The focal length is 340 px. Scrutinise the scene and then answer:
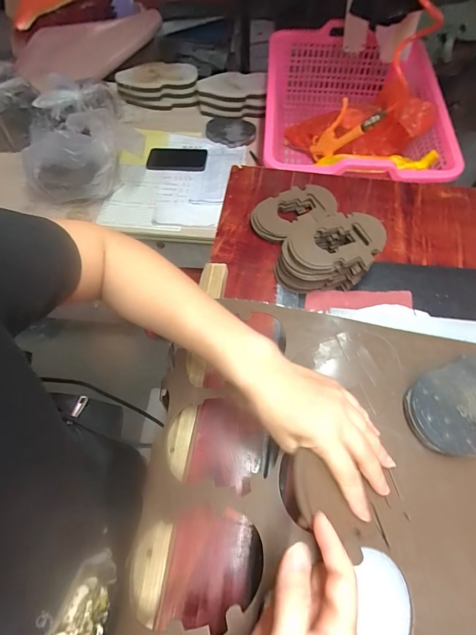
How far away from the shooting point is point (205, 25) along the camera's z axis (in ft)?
4.983

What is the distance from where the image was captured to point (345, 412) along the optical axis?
0.932 feet

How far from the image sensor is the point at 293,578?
0.687 feet

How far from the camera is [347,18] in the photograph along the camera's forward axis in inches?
29.78

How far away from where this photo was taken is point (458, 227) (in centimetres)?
52.9

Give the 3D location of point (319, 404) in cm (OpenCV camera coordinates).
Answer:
(6.7, 7.2, 28.0)

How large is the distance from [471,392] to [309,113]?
921 mm

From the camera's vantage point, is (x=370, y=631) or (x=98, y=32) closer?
(x=370, y=631)

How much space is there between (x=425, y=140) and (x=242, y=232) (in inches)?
20.64

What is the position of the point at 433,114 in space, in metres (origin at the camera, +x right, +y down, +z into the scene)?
(0.402, -0.419, 0.698)

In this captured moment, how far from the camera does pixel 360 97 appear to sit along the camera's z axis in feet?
3.074

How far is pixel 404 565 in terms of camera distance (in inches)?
11.11

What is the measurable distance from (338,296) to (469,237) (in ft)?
0.791

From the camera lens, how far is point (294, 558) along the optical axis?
21.6 centimetres

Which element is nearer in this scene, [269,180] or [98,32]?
[269,180]

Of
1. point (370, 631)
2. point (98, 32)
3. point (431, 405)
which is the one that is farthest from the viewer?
point (98, 32)

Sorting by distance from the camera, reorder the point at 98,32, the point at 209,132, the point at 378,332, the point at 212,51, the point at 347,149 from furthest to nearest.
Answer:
the point at 212,51 > the point at 98,32 > the point at 209,132 > the point at 347,149 > the point at 378,332

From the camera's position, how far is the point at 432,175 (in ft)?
2.034

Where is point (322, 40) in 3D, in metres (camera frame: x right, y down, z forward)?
(0.209, -0.682, 0.834)

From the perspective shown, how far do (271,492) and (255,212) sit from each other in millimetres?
399

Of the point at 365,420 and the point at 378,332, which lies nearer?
the point at 365,420

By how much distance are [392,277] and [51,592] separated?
1.581ft

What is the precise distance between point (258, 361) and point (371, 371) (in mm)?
144
